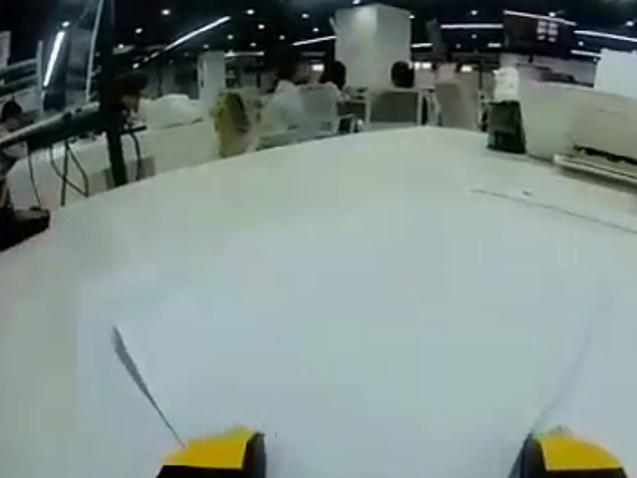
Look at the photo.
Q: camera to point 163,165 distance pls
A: 1819 millimetres, roughly.
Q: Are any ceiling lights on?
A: Yes, several strip lights on the ceiling are lit.
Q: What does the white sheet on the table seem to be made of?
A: Probably paper
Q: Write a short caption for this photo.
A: A gripper with yellow-tipped fingers hovers over a white tabletop in a large, busy indoor workspace.
